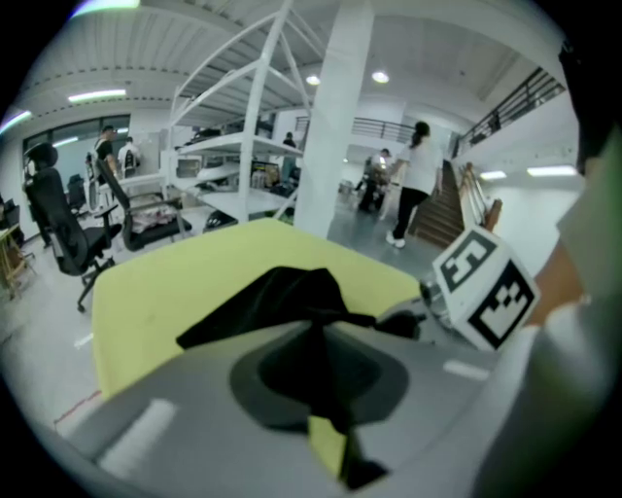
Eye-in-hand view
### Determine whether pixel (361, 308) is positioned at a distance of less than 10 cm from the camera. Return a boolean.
false

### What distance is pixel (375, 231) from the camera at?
224.4 cm

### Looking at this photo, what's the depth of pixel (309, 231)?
111.8 cm

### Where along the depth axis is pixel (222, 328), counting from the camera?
19.2 cm

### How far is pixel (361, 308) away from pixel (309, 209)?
88.8 cm

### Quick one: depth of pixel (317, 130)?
81.1 cm

